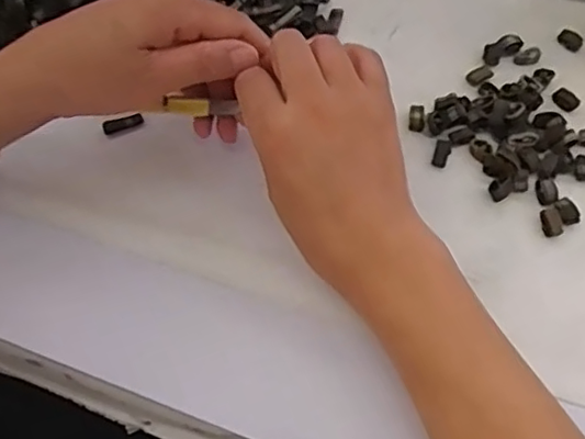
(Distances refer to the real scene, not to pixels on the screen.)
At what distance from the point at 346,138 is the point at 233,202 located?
0.108 metres

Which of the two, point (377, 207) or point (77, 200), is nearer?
point (377, 207)

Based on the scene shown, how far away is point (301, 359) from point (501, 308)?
0.125 m

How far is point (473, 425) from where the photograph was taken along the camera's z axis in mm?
321

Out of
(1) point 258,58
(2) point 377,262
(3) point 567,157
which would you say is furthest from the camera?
(3) point 567,157

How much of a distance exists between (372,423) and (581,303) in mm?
149

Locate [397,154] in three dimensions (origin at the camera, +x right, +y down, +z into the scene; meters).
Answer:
(0.058, -0.036, 0.362)

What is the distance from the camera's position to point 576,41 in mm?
497

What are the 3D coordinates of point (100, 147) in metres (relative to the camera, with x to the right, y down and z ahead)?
(-0.135, -0.051, 0.462)

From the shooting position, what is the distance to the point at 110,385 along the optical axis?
38.8 cm

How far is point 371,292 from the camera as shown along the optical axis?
1.151 feet

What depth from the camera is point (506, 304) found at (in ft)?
1.321

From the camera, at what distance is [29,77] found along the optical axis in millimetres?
370

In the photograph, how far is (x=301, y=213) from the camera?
1.163ft

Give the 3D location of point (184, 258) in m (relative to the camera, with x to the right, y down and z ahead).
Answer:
(-0.068, 0.025, 0.415)

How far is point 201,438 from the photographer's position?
412 millimetres

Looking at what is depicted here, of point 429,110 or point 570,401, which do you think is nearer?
point 570,401

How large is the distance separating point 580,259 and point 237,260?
215 mm

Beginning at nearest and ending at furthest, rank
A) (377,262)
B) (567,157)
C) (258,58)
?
1. (377,262)
2. (258,58)
3. (567,157)

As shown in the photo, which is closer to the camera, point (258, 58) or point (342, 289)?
point (342, 289)

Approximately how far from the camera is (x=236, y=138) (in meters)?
0.448

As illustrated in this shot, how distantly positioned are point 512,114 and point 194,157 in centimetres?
21.9

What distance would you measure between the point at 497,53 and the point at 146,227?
0.939ft
